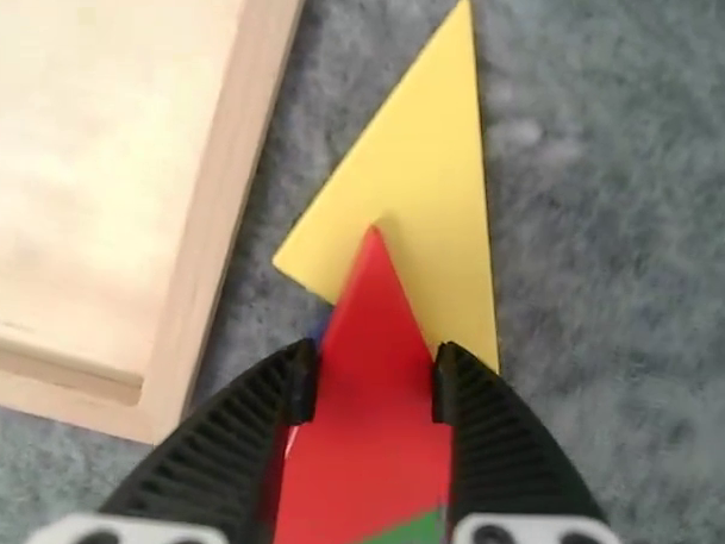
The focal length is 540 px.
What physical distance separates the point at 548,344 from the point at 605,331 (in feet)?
0.05

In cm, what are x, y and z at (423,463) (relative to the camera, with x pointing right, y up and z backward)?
(1.6, -4.9, -13.7)

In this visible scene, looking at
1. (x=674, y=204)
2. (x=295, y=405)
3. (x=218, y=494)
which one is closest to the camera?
(x=218, y=494)

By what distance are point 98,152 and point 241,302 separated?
0.05 m

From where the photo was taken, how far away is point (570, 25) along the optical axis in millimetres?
119

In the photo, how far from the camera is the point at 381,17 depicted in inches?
4.63

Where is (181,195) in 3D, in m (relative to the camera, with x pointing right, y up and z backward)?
(-0.042, 0.018, -0.126)

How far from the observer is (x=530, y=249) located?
0.13 meters

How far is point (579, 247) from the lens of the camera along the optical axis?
0.13 m

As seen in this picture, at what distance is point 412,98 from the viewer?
0.12 metres

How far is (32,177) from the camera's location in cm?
12.4

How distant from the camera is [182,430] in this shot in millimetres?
94

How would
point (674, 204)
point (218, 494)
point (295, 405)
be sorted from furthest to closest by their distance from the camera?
point (674, 204) → point (295, 405) → point (218, 494)

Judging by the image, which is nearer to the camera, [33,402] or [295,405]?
[295,405]

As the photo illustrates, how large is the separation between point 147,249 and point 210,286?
0.02 meters

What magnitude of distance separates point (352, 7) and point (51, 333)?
105 mm

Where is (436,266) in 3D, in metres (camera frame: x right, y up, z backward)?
(0.018, 0.001, -0.128)

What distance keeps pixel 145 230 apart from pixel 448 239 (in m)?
0.07

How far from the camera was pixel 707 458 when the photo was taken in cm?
14.9

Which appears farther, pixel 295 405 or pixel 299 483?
pixel 299 483

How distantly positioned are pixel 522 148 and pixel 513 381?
6.0 centimetres

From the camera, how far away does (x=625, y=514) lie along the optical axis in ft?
0.50
